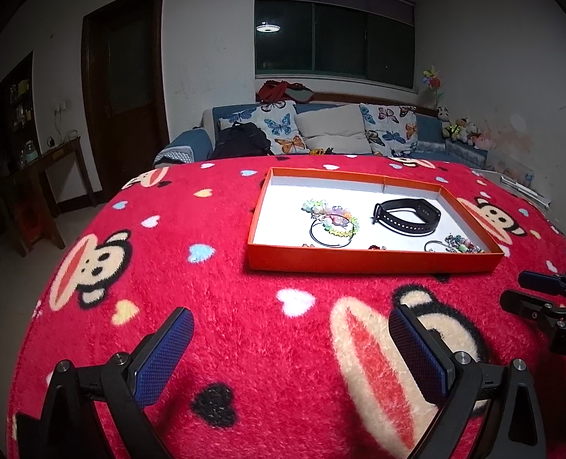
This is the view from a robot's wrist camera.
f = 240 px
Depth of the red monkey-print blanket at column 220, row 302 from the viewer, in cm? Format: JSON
{"estimate_cm": 18.9}
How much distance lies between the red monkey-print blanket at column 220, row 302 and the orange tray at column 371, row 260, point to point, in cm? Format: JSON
{"estimate_cm": 13.6}
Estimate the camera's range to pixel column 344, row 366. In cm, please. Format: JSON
{"estimate_cm": 13.9}
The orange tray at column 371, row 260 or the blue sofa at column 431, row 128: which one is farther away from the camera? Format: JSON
{"estimate": "blue sofa"}
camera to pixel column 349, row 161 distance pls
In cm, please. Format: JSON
{"estimate_cm": 49.2}
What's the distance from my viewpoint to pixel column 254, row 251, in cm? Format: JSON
{"estimate_cm": 20.3}
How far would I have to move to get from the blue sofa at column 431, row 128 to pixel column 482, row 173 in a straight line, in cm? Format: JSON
{"estimate_cm": 180.9}
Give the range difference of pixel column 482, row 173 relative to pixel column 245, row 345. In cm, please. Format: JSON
{"estimate_cm": 38.6}
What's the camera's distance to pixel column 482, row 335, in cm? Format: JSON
{"estimate_cm": 13.8}
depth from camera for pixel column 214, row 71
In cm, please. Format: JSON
{"estimate_cm": 158.4}
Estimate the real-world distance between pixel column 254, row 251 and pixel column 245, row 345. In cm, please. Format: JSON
{"estimate_cm": 8.1}
